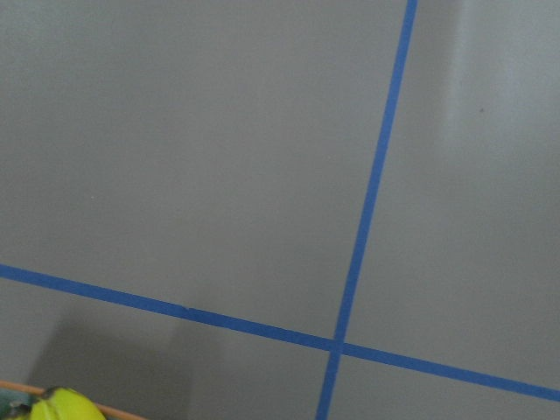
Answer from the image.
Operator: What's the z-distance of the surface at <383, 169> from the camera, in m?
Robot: Depth: 0.378 meters.
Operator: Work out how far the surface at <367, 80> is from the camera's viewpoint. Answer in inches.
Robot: 15.2 inches or so.
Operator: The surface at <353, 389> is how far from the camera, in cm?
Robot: Approximately 35.1 centimeters.
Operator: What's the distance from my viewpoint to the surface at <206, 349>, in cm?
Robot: The camera is 34.1 centimeters from the surface at <206, 349>.
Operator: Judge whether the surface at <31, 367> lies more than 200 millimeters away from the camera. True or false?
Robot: True.
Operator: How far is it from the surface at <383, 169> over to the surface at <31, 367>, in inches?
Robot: Roughly 13.5 inches in a straight line.
